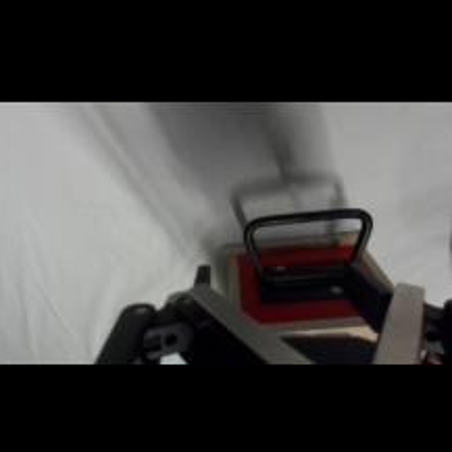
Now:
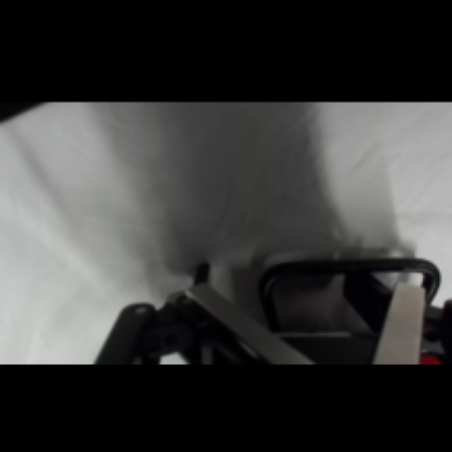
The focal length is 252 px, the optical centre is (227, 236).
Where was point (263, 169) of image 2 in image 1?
out of view
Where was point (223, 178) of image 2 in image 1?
out of view
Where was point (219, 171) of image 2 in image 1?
out of view
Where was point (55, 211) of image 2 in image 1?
out of view
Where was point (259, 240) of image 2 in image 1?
out of view
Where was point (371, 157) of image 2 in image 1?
out of view
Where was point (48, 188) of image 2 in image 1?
out of view
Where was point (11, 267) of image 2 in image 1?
out of view
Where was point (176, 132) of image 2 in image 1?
out of view
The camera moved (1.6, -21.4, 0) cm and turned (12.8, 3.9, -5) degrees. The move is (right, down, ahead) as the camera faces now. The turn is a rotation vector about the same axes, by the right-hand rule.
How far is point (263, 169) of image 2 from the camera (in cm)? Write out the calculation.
In image 1: out of view, so can't triangulate
Depth ~ 13.5 cm
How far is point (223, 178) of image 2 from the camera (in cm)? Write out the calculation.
In image 1: out of view, so can't triangulate
Depth ~ 13.5 cm
